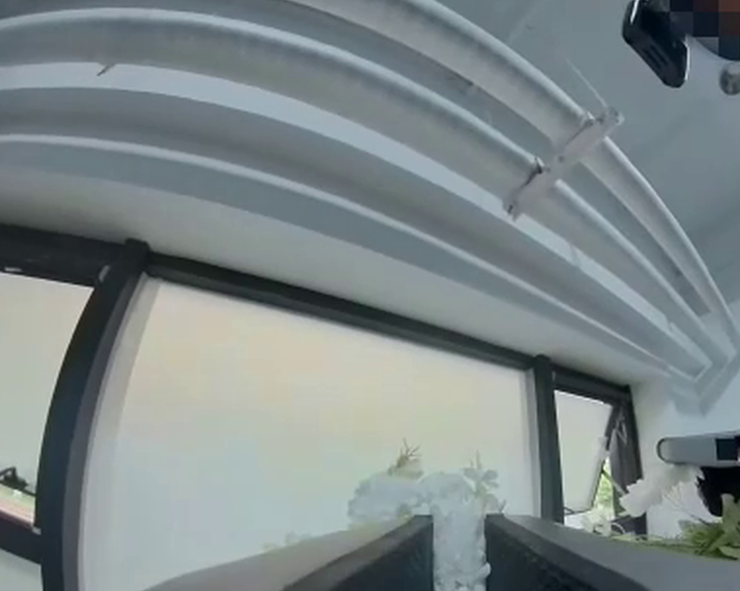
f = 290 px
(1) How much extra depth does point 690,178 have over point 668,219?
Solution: approximately 0.691m
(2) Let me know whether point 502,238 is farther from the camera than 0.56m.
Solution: yes
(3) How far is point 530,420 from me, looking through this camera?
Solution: approximately 1.058m
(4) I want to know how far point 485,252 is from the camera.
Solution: approximately 0.947m
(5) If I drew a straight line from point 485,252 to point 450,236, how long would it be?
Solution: approximately 0.136m
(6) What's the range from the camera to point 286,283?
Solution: approximately 0.959m
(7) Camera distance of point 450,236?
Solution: approximately 0.924m
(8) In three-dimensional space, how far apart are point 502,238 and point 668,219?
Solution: approximately 0.573m
